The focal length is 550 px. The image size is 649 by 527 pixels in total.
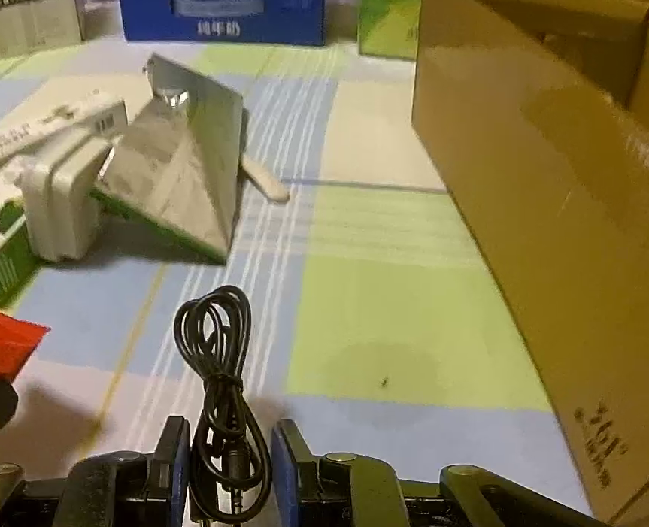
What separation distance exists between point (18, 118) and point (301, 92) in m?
0.250

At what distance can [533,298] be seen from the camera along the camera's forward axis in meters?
0.252

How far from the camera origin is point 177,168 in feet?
0.980

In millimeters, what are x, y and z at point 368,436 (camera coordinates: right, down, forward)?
(19, 69, 220)

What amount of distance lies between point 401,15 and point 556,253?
371 millimetres

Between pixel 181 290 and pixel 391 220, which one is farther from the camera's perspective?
pixel 391 220

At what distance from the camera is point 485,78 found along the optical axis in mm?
279

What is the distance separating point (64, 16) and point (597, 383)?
2.018ft

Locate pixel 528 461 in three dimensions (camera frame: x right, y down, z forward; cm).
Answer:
(8.7, 7.9, 21.3)

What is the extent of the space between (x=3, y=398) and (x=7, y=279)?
0.120 metres

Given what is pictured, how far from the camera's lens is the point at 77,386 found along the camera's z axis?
0.226 meters

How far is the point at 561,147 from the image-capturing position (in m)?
0.213

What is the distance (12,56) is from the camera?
546mm

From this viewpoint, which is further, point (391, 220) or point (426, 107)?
point (426, 107)

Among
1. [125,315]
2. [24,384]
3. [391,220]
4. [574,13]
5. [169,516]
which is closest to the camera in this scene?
[169,516]

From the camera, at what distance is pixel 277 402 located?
0.230 meters

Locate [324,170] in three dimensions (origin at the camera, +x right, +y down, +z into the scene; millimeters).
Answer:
(1, -62, 375)

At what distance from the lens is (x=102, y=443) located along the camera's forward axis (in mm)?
205

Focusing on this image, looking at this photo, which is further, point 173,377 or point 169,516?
point 173,377

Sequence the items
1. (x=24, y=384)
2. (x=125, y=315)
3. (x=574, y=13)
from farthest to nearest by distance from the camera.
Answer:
1. (x=574, y=13)
2. (x=125, y=315)
3. (x=24, y=384)

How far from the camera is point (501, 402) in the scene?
0.775ft

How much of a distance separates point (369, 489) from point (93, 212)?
250 millimetres

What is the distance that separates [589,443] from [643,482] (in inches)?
1.49
